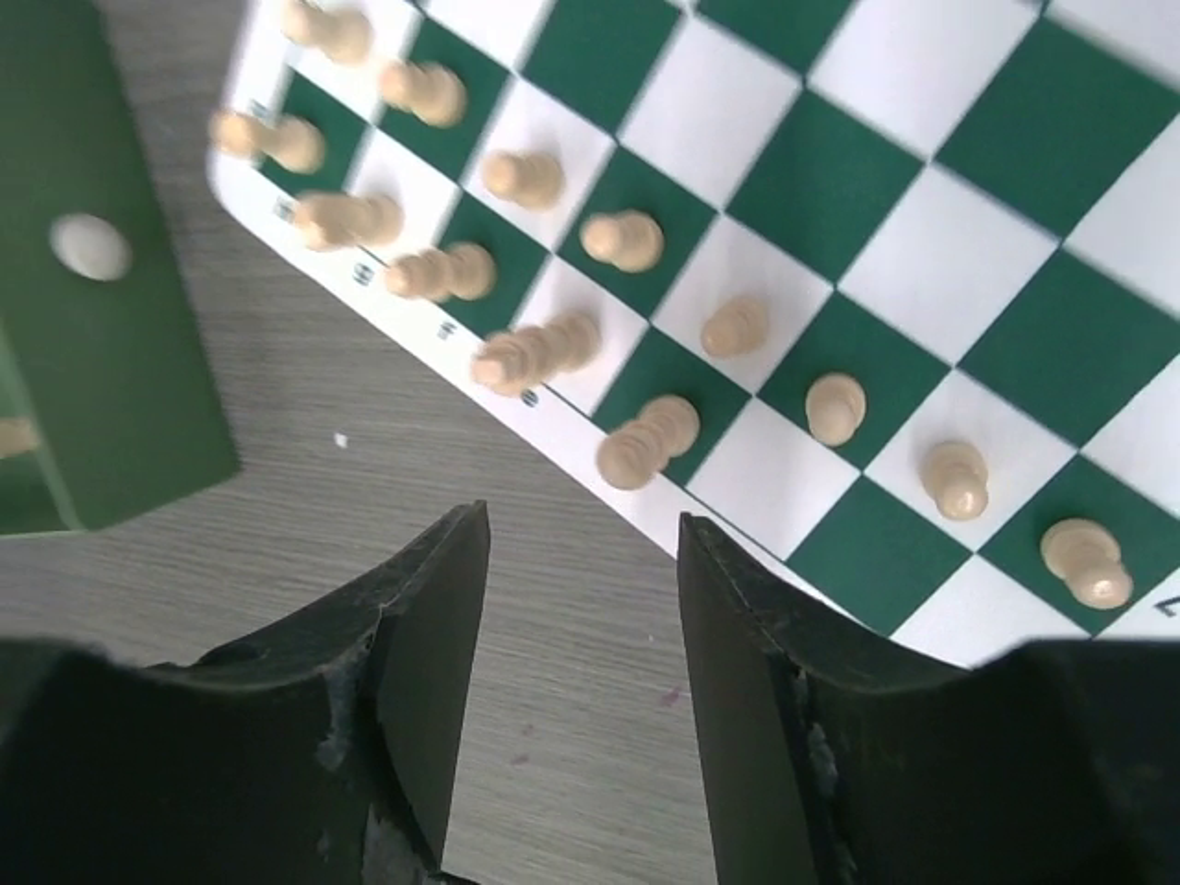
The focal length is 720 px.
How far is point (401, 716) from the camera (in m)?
0.086
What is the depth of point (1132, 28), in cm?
15.6
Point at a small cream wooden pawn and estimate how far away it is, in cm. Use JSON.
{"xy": [666, 428], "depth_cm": 19.5}
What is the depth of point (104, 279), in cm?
24.2
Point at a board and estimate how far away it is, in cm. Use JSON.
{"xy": [941, 179], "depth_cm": 17.6}
